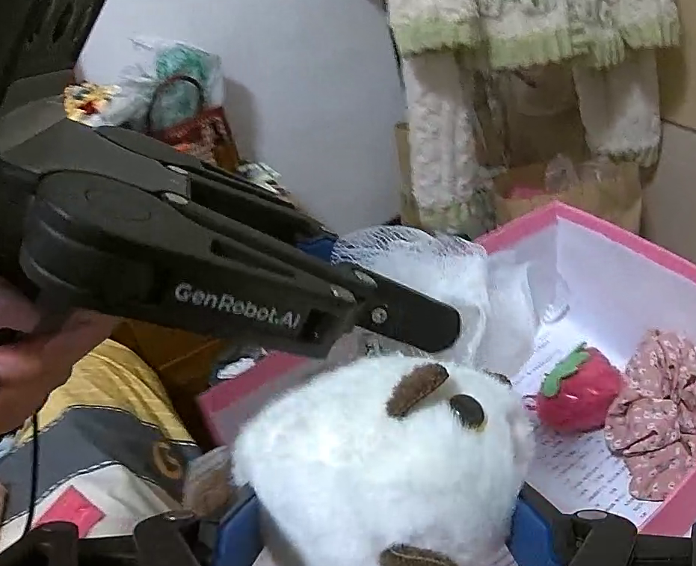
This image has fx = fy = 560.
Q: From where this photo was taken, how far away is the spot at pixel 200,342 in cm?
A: The spot at pixel 200,342 appears at a camera distance of 110.0 cm.
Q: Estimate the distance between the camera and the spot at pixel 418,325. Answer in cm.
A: From the viewpoint of this photo, the spot at pixel 418,325 is 16.7 cm away.
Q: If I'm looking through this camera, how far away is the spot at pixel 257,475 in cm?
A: As far as I can tell, the spot at pixel 257,475 is 12.7 cm from the camera.
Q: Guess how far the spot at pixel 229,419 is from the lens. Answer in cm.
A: In this image, the depth of the spot at pixel 229,419 is roughly 28.0 cm.
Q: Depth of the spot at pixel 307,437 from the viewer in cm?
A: The range from the camera to the spot at pixel 307,437 is 12.5 cm.
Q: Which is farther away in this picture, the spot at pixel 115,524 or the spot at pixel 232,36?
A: Comparing how far the spot at pixel 115,524 and the spot at pixel 232,36 are from the camera, the farther is the spot at pixel 232,36.
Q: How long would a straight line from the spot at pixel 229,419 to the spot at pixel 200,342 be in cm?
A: The actual distance between the spot at pixel 229,419 and the spot at pixel 200,342 is close to 85.4 cm.
